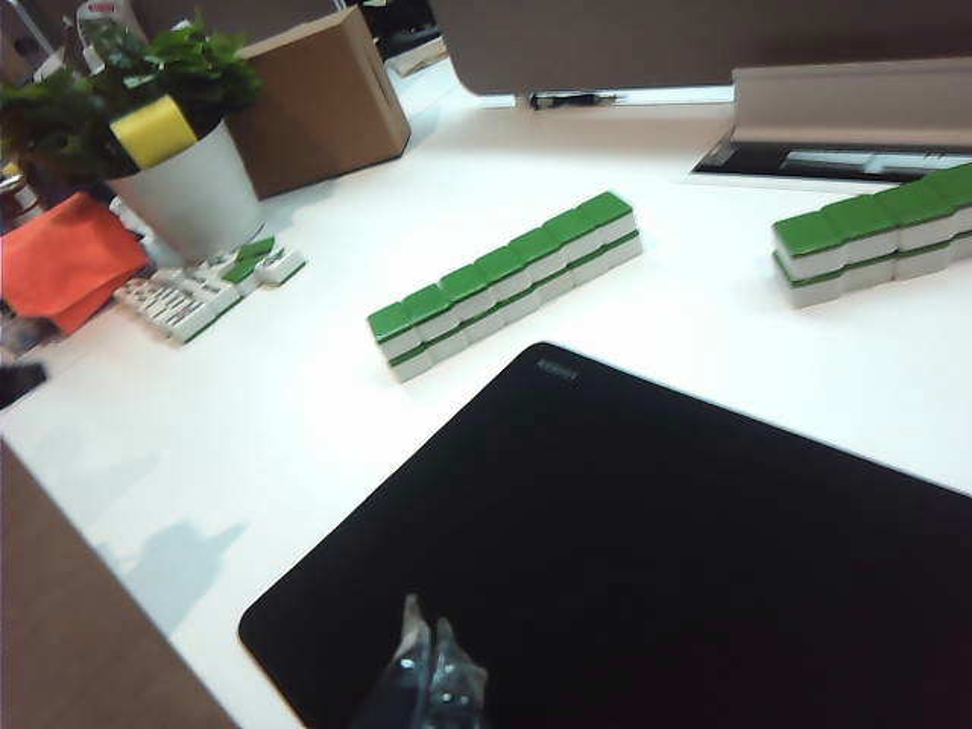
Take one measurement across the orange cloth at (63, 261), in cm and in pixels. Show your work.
Physical span ≈ 15.9 cm
Opposite edges: (11, 308), (116, 216)
Span in the image = √((116 - 11)² + (308 - 216)²) = 140 px
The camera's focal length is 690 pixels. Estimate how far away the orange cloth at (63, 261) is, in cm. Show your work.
Distance = focal length · physical span / span in the image = 690 · 15.9 / 140 = 78.4 cm
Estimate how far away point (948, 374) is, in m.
0.390
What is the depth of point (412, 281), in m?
0.671
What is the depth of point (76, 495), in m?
0.587
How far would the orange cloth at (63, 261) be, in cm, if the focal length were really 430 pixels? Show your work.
Distance = focal length · physical span / span in the image = 430 · 15.9 / 140 = 48.8 cm
